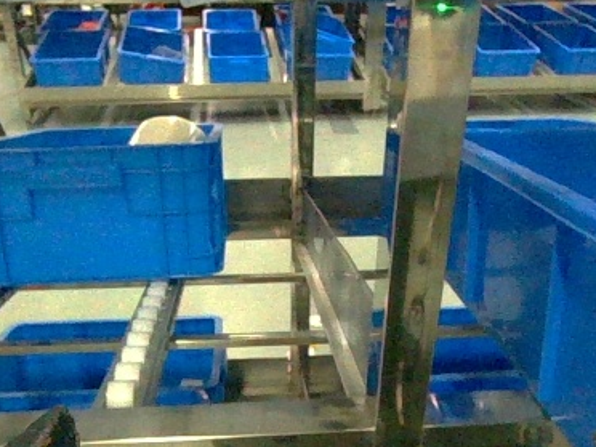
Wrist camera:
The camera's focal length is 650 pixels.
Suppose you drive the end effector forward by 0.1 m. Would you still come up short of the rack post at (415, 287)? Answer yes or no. yes
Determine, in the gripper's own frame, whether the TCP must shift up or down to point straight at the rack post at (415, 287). Down.
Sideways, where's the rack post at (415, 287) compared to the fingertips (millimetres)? 71 mm to the right.
